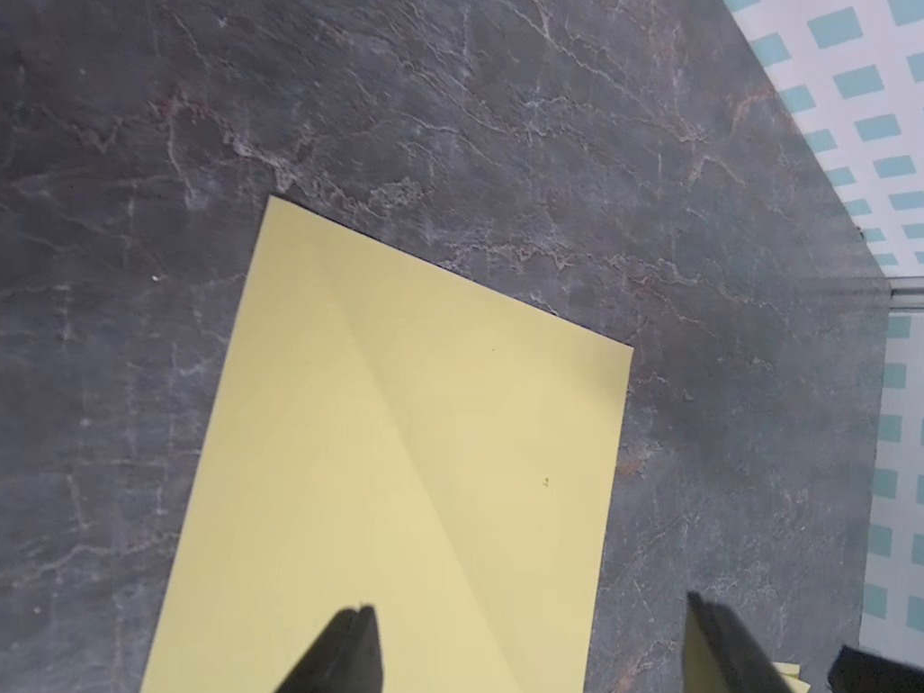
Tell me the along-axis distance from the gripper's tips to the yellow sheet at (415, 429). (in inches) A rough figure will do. 4 in.
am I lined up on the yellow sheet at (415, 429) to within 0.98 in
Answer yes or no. No.
